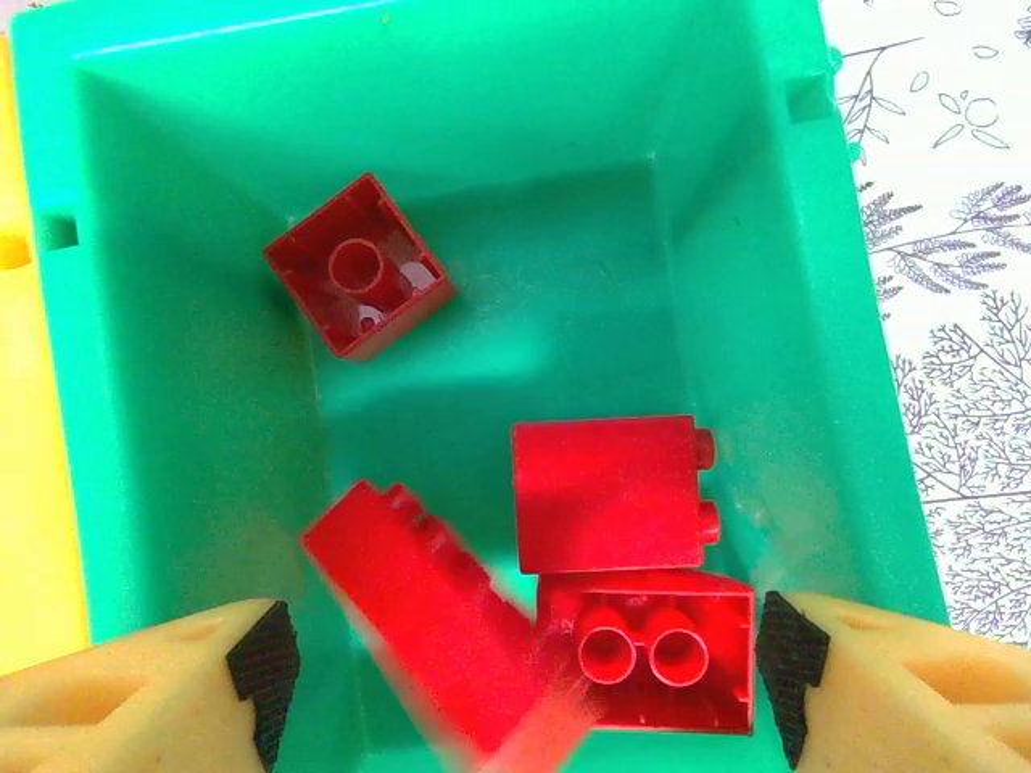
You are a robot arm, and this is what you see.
With the gripper camera view in mind, would the red lego near (606, 490) be narrower than 0.06 meters? Yes.
Going from the red lego near (606, 490) to the green container near (621, 173), what are the camera-frame left/right, up/down and forward/back distances? Measure in metres. 0.008 meters right, 0.076 meters up, 0.030 meters forward.
